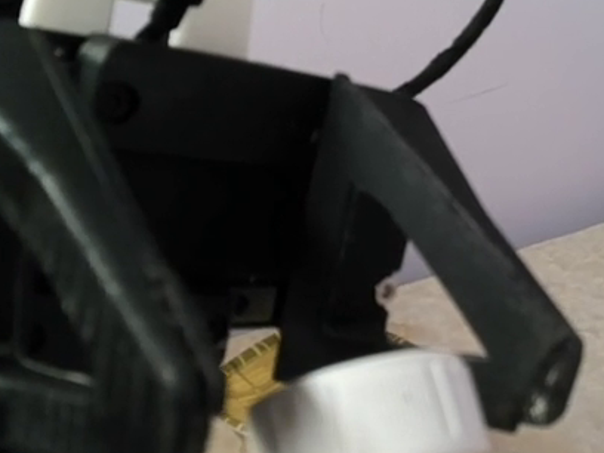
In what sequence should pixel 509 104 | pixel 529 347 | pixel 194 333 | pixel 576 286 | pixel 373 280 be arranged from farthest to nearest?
pixel 509 104, pixel 576 286, pixel 373 280, pixel 529 347, pixel 194 333

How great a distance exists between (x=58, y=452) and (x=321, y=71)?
2.346ft

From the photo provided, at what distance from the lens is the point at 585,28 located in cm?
83.3

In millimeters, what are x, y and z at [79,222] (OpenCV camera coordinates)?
(-25, 0, 82)

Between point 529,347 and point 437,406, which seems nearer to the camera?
point 437,406

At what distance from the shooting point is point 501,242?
119 mm

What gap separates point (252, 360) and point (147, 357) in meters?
0.61

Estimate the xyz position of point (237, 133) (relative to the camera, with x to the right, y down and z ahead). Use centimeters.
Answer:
(-1.3, -1.8, 14.9)

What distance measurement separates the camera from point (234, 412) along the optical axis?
0.63 meters

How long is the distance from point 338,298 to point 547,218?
80.1 cm

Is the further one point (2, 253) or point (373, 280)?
point (373, 280)

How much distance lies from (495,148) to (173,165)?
2.462 ft

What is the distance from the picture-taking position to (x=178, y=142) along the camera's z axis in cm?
14.2

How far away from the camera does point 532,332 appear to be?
10.8 centimetres

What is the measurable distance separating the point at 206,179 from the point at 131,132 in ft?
0.07

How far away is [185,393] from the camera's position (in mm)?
70

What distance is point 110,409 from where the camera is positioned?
7.9 cm

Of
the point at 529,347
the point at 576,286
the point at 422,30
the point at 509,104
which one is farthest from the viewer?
the point at 509,104

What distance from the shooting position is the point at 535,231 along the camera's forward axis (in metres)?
0.90

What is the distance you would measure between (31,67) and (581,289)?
70.6 centimetres

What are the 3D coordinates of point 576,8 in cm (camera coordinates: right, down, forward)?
(31.4, -25.5, 82.2)

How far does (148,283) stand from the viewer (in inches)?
3.07

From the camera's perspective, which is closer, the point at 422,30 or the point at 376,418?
the point at 376,418
